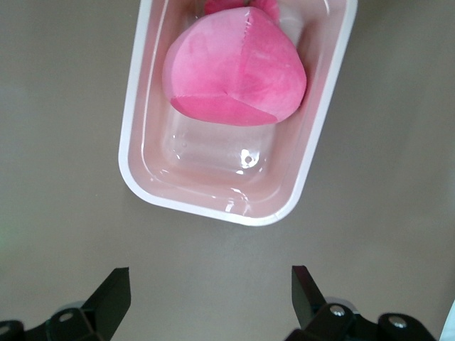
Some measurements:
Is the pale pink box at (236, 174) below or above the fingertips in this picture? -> above
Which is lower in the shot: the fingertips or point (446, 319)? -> point (446, 319)
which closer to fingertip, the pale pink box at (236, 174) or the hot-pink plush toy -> hot-pink plush toy
